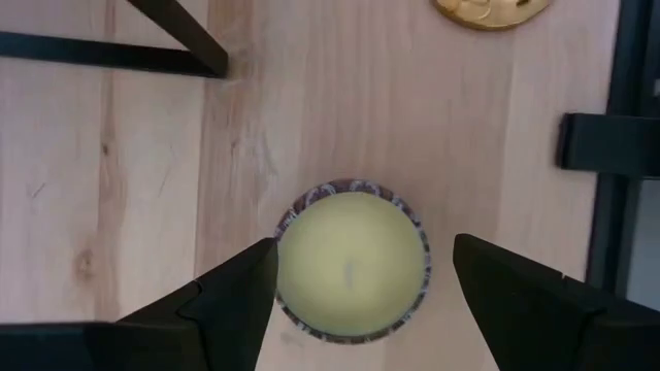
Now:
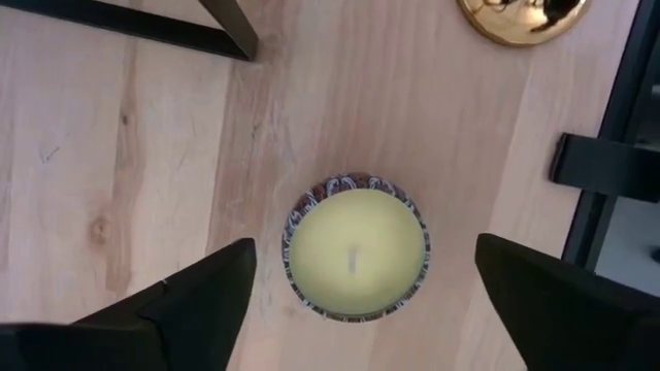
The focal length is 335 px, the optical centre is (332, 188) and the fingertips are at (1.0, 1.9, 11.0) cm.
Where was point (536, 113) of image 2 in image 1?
[530, 96]
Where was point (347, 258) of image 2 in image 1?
[341, 270]
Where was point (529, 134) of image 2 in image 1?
[526, 119]
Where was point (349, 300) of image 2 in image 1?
[349, 319]
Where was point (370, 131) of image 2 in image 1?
[352, 135]
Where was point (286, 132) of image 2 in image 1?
[264, 145]
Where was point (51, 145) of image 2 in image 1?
[37, 183]
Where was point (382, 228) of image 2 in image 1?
[373, 231]
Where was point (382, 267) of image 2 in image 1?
[381, 276]
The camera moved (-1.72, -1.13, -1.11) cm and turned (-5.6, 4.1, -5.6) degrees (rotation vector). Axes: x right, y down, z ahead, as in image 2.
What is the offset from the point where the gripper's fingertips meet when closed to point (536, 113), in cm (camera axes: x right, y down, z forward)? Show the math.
Match in image 1: (530, 96)
Lens distortion: small
Without the rotation = (530, 96) rotated by (5.6, -4.1, 5.6) degrees = (513, 83)
Shift in y = 83 - 113 = -30 px
Pixels from centre = 83 - 188 = -105 px
Depth = (focal length × move down - pixels from centre × move ahead) / shift = (335 × (-1.13) - (-105) × (-1.11)) / (-30) = (-378.55 - 116.55) / (-30) = -495.1 / (-30) = 16.5 cm
Right of the camera ≈ 10.2 cm
Down from the camera ≈ -3.7 cm
Offset = (right, down, depth) - fingertips = (10.2, -3.7, 16.5) - (1.0, 1.9, 11.0) = (9.2, -5.6, 5.5) cm
If I closed now, would that point be between the fingertips? no
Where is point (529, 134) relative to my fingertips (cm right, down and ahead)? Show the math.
Match in image 1: (526, 119)
Lens distortion: small
Without the rotation = (526, 119) rotated by (5.6, -4.1, 5.6) degrees = (506, 106)
Shift in y = 106 - 134 = -28 px
Pixels from centre = 106 - 188 = -82 px
Depth = (focal length × move down - pixels from centre × move ahead) / shift = (335 × (-1.13) - (-82) × (-1.11)) / (-28) = (-378.55 - 91.02) / (-28) = -469.57 / (-28) = 16.8 cm
Right of the camera ≈ 10.0 cm
Down from the camera ≈ -2.8 cm
Offset = (right, down, depth) - fingertips = (10.0, -2.8, 16.8) - (1.0, 1.9, 11.0) = (9.0, -4.7, 5.8) cm
If I closed now, would that point be between the fingertips? no
